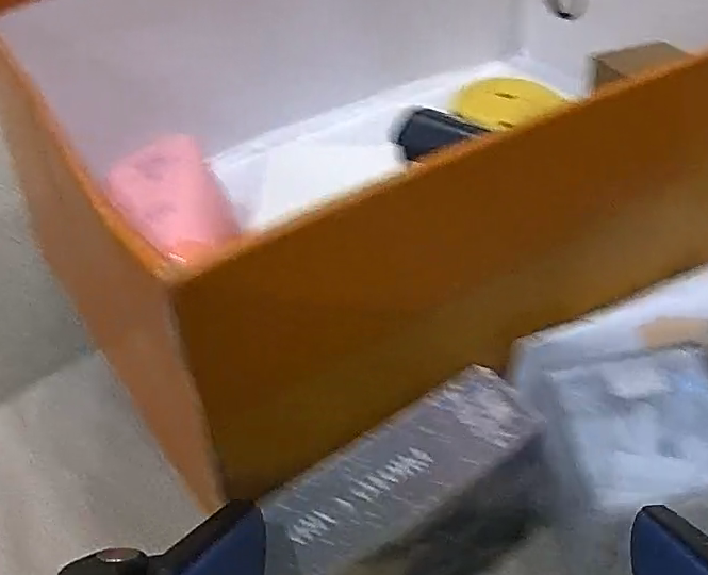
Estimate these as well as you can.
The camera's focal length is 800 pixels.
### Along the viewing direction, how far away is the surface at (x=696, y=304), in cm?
about 22.3 cm

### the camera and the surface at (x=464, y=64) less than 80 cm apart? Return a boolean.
true

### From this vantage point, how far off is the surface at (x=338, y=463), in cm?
about 18.2 cm

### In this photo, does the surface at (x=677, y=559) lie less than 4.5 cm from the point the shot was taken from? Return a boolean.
false

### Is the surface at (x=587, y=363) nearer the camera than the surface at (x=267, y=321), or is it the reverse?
the surface at (x=267, y=321)

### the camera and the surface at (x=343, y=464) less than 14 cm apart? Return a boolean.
false

